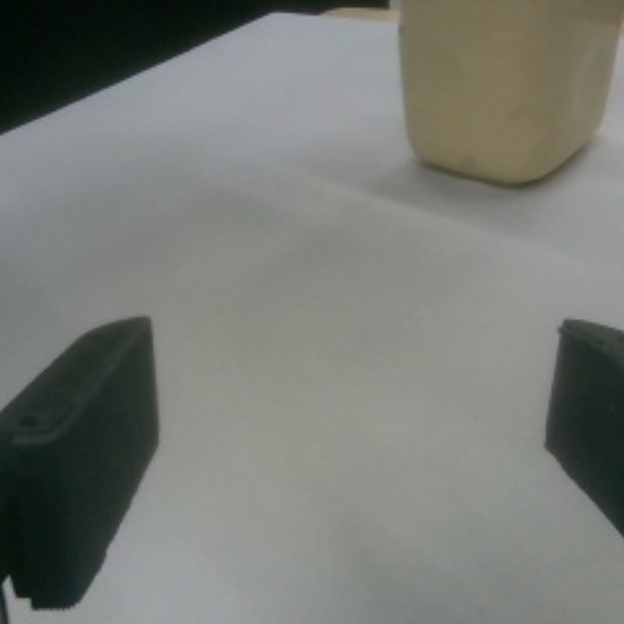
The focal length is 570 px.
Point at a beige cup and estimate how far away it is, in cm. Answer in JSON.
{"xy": [505, 58], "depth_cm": 23.8}
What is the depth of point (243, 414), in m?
0.203
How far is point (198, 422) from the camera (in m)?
0.204
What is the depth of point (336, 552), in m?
0.159
